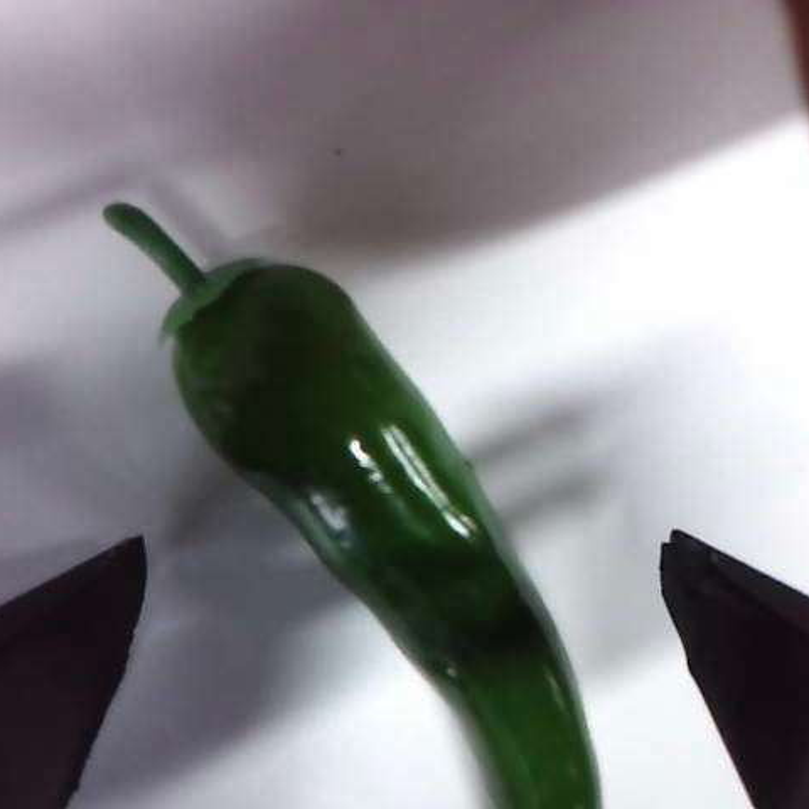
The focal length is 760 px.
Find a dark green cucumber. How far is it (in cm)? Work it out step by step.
Position in the image: (359, 491)
Opposite edges: (307, 542), (449, 437)
Apparent size = sqrt((449 - 307)^2 + (542 - 437)^2) = 177 px
Real size ≈ 2.8 cm
Depth = focal length * real size / apparent size = 760 * 2.8 / 177 = 12.0 cm
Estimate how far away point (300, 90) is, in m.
0.14
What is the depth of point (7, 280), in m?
0.14
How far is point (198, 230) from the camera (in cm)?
14.2
